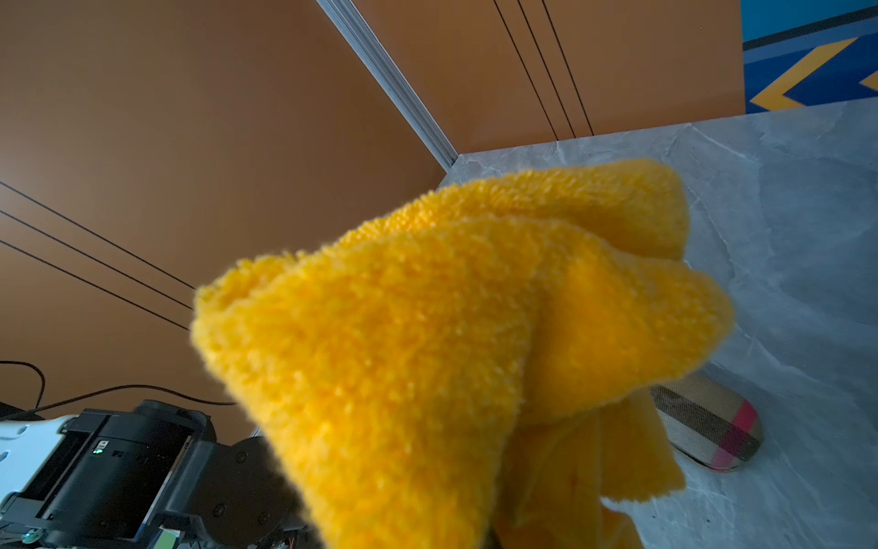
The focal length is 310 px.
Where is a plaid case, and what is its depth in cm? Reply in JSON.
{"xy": [711, 422], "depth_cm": 23.6}
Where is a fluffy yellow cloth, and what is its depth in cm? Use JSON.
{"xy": [440, 359], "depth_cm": 5.0}
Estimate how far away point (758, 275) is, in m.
0.29
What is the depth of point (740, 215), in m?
0.33
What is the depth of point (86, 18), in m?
0.48
